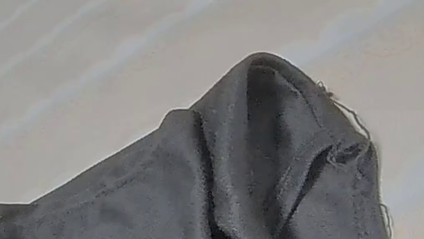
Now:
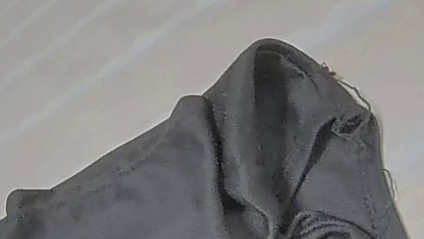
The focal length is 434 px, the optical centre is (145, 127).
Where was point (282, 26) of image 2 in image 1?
[276, 38]
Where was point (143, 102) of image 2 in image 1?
[128, 111]
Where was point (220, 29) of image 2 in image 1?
[209, 36]
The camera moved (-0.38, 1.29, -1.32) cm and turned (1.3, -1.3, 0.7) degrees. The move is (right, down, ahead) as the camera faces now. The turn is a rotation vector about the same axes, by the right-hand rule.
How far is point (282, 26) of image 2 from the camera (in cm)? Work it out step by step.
Same point in image 1: (276, 38)
Lens distortion: too large to triangulate
Estimated depth ≈ 21.7 cm
